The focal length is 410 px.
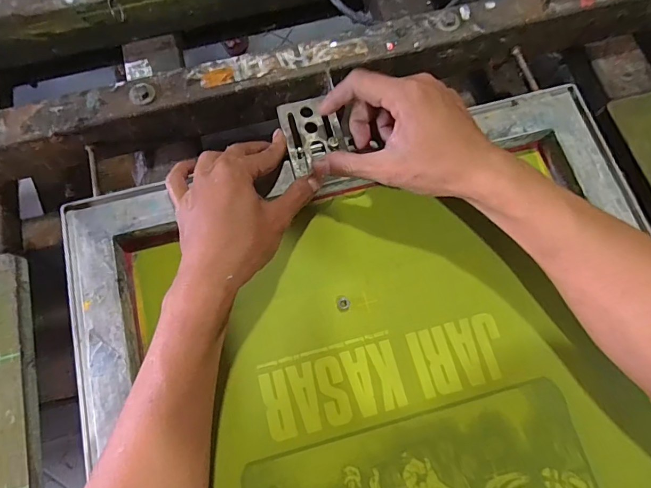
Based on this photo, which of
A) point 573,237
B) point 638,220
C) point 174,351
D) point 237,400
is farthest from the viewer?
point 638,220

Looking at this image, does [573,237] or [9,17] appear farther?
[9,17]

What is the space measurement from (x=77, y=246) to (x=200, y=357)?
0.551 feet

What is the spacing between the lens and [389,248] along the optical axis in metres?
0.367

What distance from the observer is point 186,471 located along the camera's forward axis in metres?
0.242

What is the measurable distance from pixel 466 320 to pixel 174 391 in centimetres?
23.7

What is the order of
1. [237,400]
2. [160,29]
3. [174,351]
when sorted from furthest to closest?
[160,29]
[237,400]
[174,351]

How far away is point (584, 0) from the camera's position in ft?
1.297

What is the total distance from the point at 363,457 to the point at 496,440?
0.105 meters

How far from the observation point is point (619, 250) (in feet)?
0.931

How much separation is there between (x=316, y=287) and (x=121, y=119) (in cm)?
23.2

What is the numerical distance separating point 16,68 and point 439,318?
1.695ft

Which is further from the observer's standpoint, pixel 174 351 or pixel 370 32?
pixel 370 32

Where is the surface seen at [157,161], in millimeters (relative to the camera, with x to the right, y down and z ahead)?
(-172, -84, 405)

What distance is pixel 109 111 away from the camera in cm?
34.8

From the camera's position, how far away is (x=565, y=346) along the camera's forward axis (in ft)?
1.130

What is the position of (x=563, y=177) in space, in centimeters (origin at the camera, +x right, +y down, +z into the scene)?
(21.4, -6.0, 37.7)

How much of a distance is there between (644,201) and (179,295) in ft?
1.372

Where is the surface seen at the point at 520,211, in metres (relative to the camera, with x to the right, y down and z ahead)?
(0.138, -0.023, 0.296)

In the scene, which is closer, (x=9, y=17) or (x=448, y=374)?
(x=448, y=374)

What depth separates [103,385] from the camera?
0.300 metres

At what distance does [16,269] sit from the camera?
1.150 ft

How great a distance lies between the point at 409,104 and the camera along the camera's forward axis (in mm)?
296
